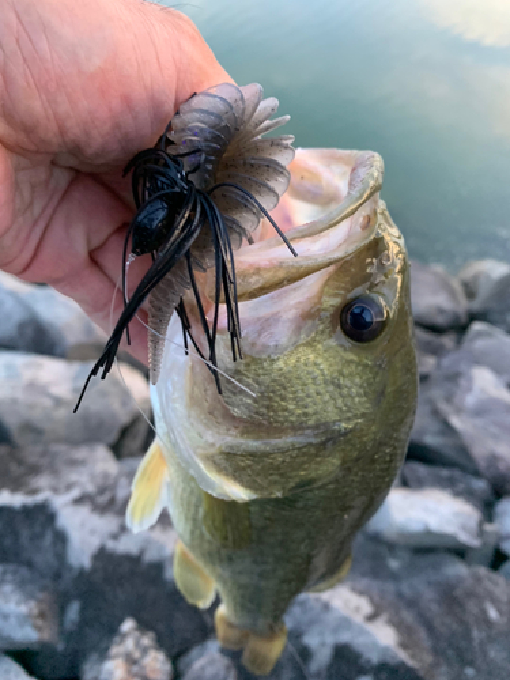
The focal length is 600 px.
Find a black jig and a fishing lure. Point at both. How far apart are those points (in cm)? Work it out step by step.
Black jig: at (174, 242), depth ≈ 18.3 cm
Fishing lure: at (200, 214), depth ≈ 18.9 cm
Gap across the image ≈ 1.2 cm
Depth gap = 18.9 − 18.3 = 0.6 cm
Total distance = √(gap across the image² + depth gap²) = √(1.2² + 0.6²) = 1.3 cm
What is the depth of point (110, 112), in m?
0.225
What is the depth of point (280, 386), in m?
0.221
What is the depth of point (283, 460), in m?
0.235
